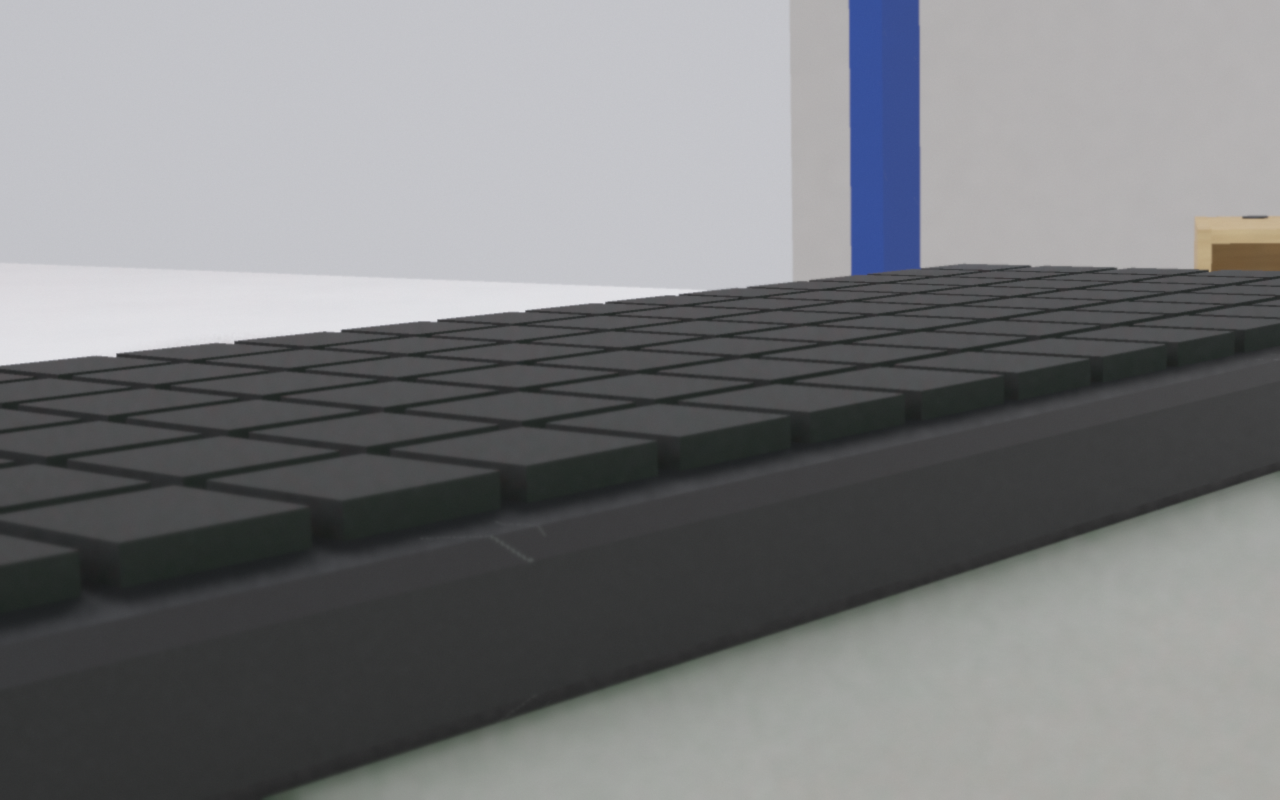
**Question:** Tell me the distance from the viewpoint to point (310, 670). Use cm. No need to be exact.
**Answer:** 13

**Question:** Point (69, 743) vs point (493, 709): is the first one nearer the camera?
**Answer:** yes

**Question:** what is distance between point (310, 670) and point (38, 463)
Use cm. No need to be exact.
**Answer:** 5

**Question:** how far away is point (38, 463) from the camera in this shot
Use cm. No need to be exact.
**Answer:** 17

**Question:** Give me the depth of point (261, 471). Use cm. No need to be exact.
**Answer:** 16

